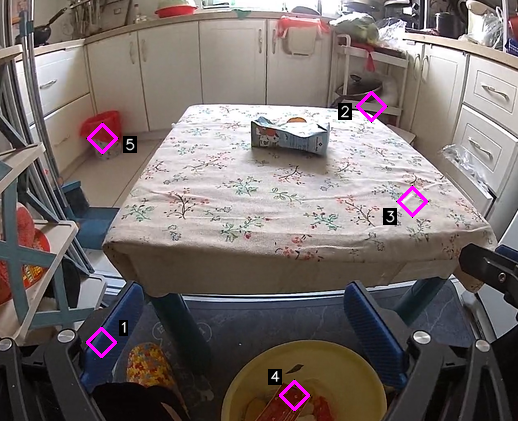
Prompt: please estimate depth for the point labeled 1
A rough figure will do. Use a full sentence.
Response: As far as I can tell, the point labeled 1 is 65 mm from the camera.

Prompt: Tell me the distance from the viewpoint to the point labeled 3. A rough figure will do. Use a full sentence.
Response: The point labeled 3 has a depth from the camera of 298 mm.

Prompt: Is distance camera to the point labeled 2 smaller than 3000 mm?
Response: Yes

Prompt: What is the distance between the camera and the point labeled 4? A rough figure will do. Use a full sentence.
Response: The range from the camera to the point labeled 4 is 399 mm.

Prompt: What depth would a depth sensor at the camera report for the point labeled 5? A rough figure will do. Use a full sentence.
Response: The range from the camera to the point labeled 5 is 1228 mm.

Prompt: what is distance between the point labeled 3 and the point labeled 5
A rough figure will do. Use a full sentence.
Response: The segment joining the point labeled 3 and the point labeled 5 has a length of 1508 mm.

